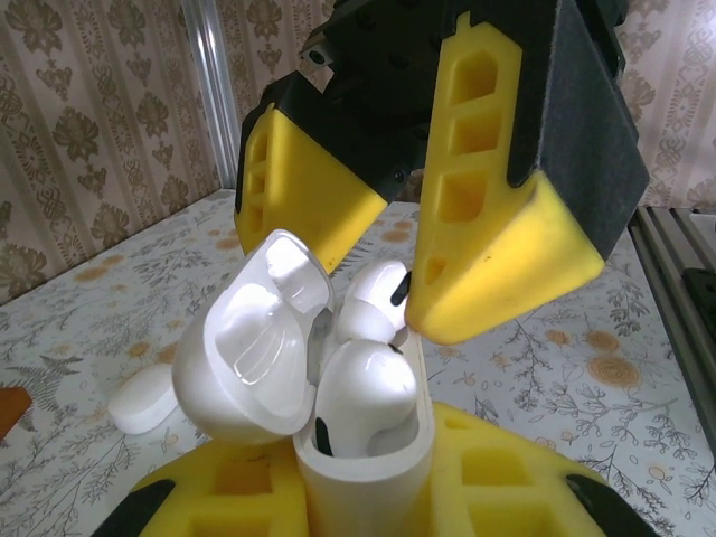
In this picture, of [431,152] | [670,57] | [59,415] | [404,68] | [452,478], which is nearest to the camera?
[452,478]

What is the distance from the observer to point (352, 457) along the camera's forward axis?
2.45 inches

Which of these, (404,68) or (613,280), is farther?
(613,280)

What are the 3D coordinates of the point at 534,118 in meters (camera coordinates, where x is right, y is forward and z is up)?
(0.029, 0.073, 0.025)

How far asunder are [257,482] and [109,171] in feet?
2.30

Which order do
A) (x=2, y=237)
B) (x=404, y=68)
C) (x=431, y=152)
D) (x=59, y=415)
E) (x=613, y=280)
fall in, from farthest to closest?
(x=2, y=237)
(x=613, y=280)
(x=59, y=415)
(x=404, y=68)
(x=431, y=152)

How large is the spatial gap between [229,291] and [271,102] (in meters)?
0.10

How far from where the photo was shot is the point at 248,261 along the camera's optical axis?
8.0 centimetres

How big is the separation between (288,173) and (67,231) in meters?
0.59

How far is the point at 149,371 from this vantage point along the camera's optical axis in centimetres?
35.3

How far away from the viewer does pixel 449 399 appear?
34.5 cm

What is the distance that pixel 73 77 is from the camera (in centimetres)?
57.6

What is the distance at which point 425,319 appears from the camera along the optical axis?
3.41 inches

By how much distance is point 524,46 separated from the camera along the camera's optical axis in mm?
76

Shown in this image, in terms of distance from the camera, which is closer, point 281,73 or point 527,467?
point 527,467

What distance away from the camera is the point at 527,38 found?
7.6 cm

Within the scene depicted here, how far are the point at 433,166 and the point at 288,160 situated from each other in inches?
2.65

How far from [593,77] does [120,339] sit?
0.47 meters

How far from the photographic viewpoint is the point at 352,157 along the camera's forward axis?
0.16 metres

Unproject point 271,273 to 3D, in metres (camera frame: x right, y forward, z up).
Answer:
(-0.018, 0.085, -0.001)

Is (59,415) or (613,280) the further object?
(613,280)

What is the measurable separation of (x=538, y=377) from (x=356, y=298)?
1.053ft

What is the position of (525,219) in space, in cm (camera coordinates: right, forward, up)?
(2.8, 7.4, 0.8)
